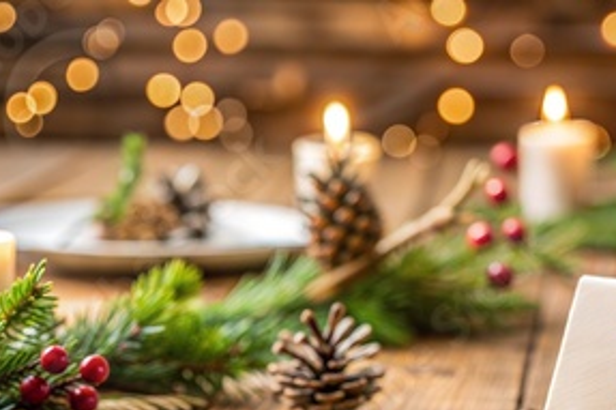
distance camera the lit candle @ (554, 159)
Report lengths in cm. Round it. 141
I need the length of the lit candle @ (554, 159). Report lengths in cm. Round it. 8
